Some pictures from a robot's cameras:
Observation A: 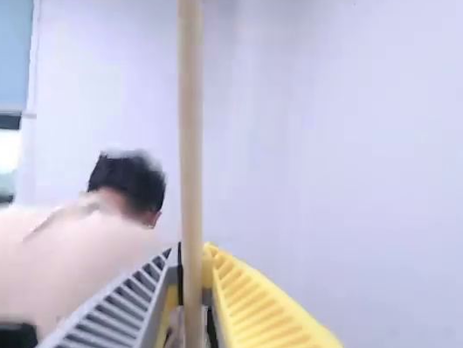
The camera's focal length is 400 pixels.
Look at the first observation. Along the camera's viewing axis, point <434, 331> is 37 in out.
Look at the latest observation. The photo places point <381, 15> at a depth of 41 in.
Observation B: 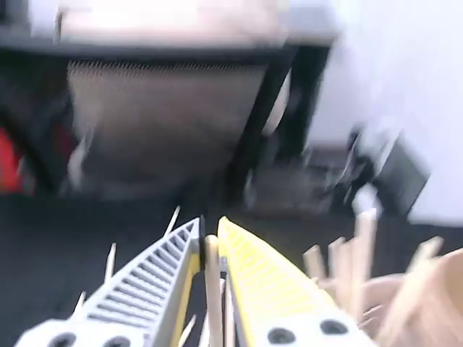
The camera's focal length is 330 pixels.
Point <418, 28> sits 56 in from the camera.
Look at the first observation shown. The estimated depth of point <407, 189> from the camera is 39 in.
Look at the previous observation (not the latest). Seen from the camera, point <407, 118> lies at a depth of 38 in.
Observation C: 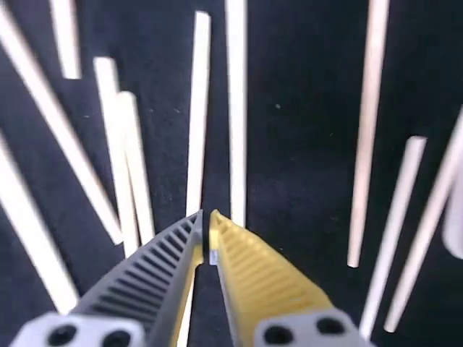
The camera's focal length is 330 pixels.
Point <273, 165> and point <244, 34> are 2 in apart.
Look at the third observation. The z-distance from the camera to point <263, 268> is 4 in.
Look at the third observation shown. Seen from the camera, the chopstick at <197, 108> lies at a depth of 5 in.
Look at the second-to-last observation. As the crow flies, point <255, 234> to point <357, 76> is 66 in.
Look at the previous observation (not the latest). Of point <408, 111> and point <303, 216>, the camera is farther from point <408, 111>.
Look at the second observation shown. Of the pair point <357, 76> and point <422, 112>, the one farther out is point <357, 76>.
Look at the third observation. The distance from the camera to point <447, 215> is 6 in.
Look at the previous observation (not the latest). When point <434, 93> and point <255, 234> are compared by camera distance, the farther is point <434, 93>.
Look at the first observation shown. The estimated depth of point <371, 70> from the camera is 42 in.
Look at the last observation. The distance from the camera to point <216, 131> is 5 in.
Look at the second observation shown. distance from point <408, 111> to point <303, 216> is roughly 50 in
